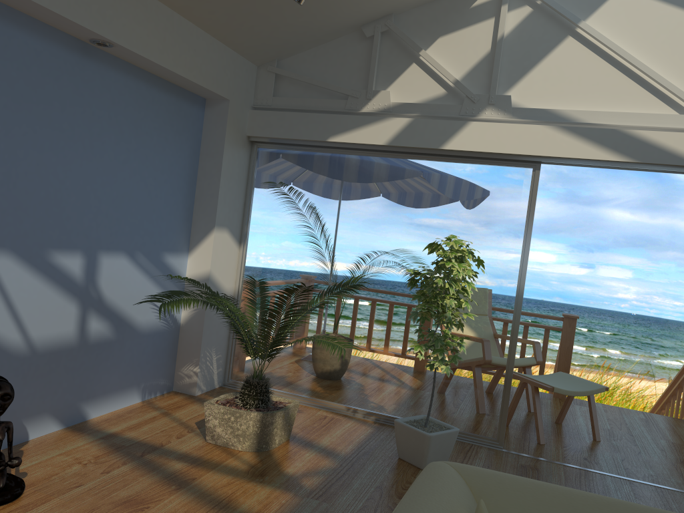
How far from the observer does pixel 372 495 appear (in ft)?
10.1

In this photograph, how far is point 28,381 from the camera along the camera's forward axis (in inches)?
125

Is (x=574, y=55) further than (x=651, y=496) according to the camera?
Yes

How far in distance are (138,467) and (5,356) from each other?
0.89m

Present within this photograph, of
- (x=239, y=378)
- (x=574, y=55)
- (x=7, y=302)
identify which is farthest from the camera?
(x=239, y=378)

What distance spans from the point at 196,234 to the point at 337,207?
1078 millimetres

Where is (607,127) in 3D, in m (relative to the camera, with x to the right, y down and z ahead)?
(1.73, -0.84, 3.86)

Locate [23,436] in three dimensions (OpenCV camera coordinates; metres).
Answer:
(-1.72, 0.97, 3.20)

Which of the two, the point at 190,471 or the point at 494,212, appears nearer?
the point at 190,471

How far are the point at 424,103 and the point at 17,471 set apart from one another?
11.0ft

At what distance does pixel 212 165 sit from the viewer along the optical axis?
4373 mm

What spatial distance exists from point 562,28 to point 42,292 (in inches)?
142

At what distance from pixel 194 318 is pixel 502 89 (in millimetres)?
2755

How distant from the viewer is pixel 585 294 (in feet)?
32.8

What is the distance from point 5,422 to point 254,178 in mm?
2606

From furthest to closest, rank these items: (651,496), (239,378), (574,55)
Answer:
(239,378)
(574,55)
(651,496)

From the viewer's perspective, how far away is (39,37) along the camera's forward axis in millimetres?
2971

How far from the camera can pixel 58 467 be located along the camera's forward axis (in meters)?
2.95

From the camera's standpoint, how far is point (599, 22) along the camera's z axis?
153 inches

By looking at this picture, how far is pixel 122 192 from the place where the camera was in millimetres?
3678

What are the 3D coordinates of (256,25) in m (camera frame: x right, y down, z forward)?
(-0.58, -1.56, 4.01)

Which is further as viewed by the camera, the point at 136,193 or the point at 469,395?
the point at 469,395

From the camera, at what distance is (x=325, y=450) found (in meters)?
3.63
